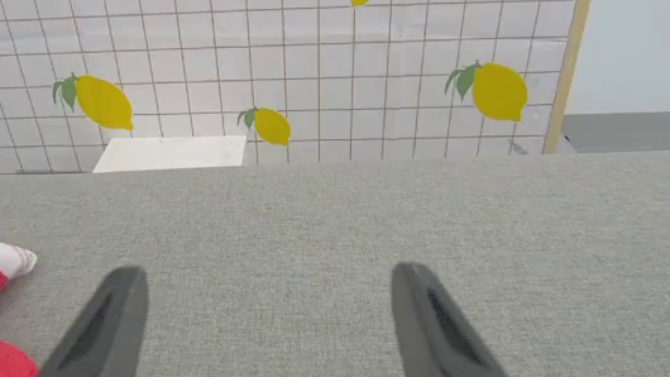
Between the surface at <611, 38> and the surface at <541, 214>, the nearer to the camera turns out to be the surface at <541, 214>.
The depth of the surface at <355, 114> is 907 millimetres.
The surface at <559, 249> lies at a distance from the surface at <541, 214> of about 35 millimetres.
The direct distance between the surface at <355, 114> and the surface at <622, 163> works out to 503 millimetres.
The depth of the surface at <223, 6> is 822 millimetres.
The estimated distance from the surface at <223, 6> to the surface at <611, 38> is 607 millimetres.
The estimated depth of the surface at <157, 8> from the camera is 816 millimetres.
